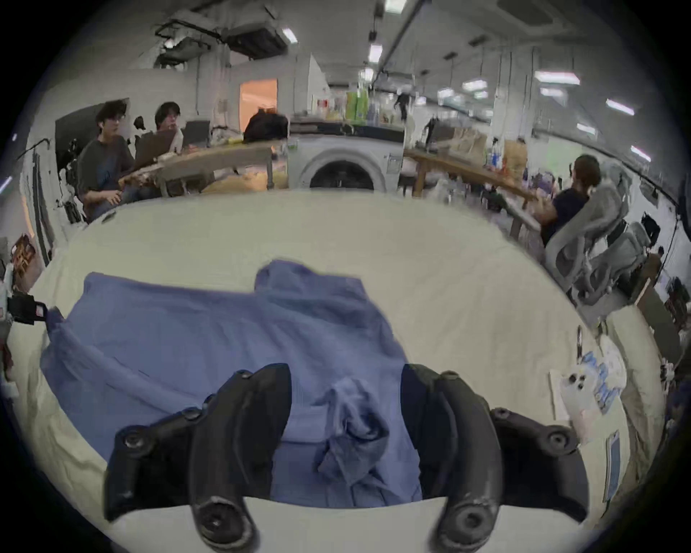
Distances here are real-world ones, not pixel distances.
Could you work out the distance between the point at (282, 310) and the point at (342, 252)? -> About 0.191 m.
Tell which is farther away: the point at (370, 337) or the point at (339, 229). -> The point at (339, 229).
Find which of the point at (278, 109) and the point at (342, 252) lies farther from the camera. -> The point at (278, 109).
Between the point at (354, 215) and the point at (282, 310), which is nearer the lens? -> The point at (282, 310).
Give the 3D distance separating the point at (307, 104) and the point at (354, 215). -> About 5.823 m.
